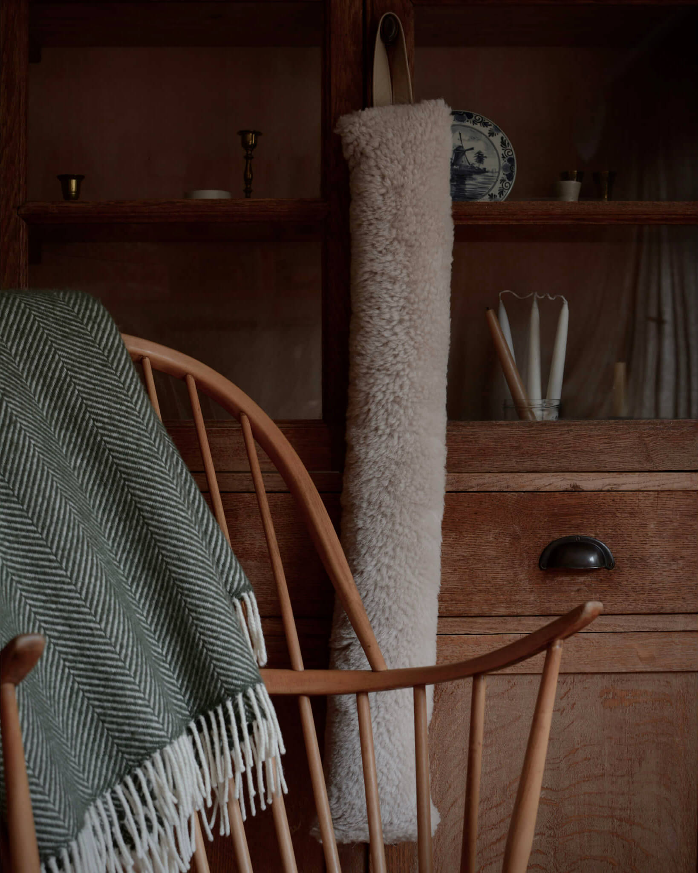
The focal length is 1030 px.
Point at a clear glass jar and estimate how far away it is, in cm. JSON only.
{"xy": [535, 408], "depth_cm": 132.5}
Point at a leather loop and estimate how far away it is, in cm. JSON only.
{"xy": [387, 76], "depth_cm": 127.6}
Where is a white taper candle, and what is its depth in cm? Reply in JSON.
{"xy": [558, 354], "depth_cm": 135.4}
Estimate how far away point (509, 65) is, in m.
1.349
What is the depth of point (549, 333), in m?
1.363
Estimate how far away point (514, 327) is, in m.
1.362
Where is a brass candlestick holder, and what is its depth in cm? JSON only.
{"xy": [249, 149], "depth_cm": 133.8}
